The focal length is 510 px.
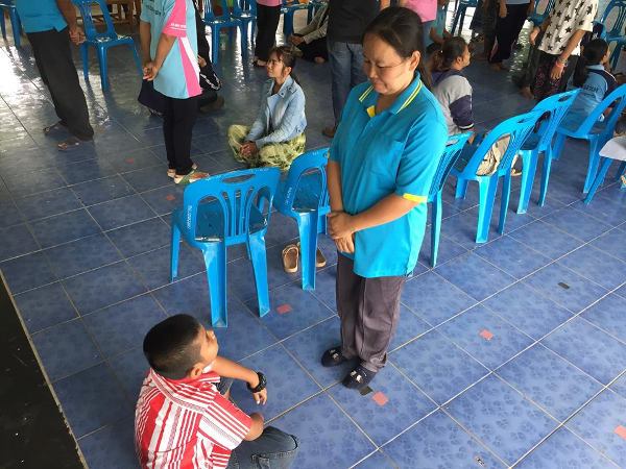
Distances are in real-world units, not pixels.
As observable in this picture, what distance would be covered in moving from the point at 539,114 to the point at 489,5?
183 inches

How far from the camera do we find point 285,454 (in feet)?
5.61

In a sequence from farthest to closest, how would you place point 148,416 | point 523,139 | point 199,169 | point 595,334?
point 199,169
point 523,139
point 595,334
point 148,416

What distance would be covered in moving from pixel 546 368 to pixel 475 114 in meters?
3.39

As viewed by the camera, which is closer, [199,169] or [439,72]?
[439,72]

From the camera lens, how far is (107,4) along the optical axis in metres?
7.11

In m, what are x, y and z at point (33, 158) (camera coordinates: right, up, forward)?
(-2.04, 0.55, 3.74)

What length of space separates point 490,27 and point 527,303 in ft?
17.2

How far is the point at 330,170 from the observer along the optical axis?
183 cm

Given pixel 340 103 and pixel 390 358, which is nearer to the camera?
pixel 390 358

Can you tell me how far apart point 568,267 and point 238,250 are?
75.7 inches

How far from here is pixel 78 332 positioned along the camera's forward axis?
2.32 meters

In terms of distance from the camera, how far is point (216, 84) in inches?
181

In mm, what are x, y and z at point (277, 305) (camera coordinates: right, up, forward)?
(-180, -358, 2561)

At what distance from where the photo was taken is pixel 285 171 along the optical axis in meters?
3.44

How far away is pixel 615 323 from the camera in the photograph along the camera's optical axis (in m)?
2.58

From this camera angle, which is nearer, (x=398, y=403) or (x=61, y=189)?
(x=398, y=403)

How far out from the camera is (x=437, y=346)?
2.38 metres

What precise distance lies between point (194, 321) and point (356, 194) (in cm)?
68

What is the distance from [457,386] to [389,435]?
1.35 ft

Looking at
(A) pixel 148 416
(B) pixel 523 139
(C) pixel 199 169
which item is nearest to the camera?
(A) pixel 148 416

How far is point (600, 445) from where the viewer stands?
6.48 feet

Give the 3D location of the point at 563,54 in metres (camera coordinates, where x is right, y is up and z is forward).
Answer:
(2.11, 1.52, 4.30)
